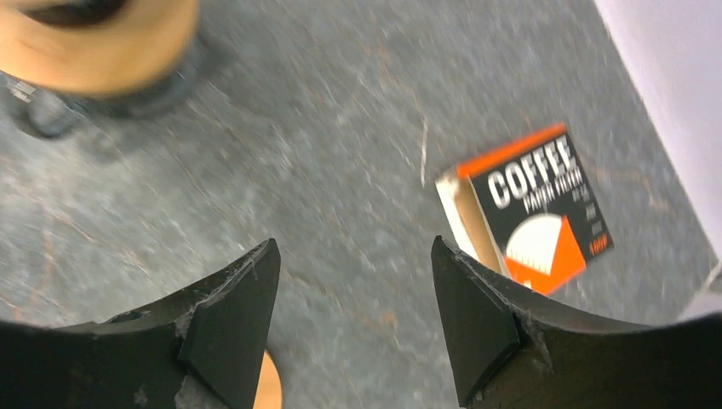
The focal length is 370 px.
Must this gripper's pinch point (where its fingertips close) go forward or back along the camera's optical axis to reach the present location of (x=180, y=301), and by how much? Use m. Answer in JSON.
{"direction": "back", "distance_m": 0.063}

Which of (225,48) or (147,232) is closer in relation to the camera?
(147,232)

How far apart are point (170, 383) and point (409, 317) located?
313mm

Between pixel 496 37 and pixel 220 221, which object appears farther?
pixel 496 37

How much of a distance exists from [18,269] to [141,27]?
201 mm

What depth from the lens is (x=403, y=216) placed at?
35.8 centimetres

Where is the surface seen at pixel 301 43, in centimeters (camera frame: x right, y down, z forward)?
(-5.2, -14.7, 33.4)

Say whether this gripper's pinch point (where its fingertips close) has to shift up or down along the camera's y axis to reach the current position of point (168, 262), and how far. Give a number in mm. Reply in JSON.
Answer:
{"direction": "down", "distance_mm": 28}

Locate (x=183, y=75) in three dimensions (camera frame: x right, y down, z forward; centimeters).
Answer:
(-14.5, -10.7, 30.1)

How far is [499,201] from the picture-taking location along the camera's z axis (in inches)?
12.77

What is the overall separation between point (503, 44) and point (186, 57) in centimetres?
32.4

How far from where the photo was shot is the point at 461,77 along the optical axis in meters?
0.386

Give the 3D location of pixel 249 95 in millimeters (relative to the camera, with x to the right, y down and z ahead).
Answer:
(-95, -96, 317)

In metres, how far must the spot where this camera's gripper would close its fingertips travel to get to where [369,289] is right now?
0.205

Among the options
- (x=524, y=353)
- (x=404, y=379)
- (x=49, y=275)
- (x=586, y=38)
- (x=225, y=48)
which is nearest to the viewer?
(x=524, y=353)

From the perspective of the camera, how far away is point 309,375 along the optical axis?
1.062ft

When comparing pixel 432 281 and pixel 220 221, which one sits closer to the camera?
pixel 220 221

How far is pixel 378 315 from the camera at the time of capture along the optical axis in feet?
1.136

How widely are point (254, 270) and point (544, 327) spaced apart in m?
0.081

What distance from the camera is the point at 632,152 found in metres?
0.463

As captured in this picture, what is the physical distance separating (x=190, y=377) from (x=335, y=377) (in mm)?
286

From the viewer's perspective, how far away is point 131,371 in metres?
0.054

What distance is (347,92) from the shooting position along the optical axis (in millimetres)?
346

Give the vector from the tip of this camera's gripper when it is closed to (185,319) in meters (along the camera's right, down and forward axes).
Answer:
(-0.033, 0.006, -0.077)

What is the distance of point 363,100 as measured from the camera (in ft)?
1.148

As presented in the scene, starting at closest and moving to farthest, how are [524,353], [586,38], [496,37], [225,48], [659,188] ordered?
[524,353], [225,48], [496,37], [586,38], [659,188]

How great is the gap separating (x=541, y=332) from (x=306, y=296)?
281 mm
